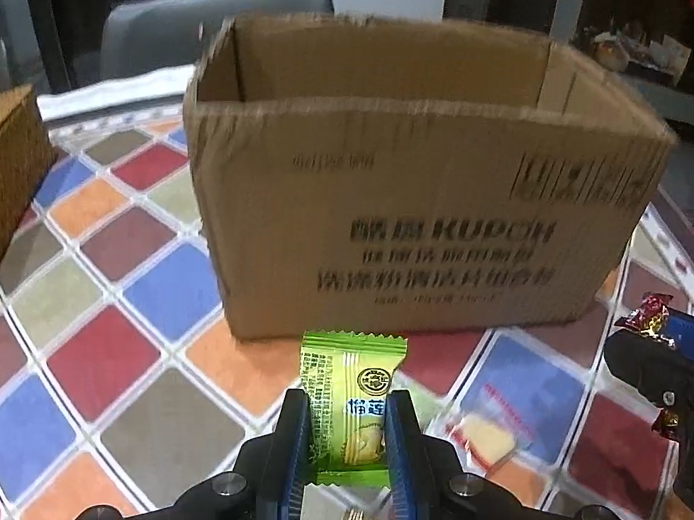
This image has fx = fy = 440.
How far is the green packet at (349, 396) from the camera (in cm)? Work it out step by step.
Real size ~ 4.3 cm
Edges: (343, 484), (354, 333)
Apparent size = sqrt((354 - 343)**2 + (484 - 333)**2) = 151 px
Distance from the camera = focal length * real size / apparent size = 440 * 4.3 / 151 = 12.5 cm
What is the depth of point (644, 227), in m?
0.353
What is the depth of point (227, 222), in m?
0.184
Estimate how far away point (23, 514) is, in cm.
17.7
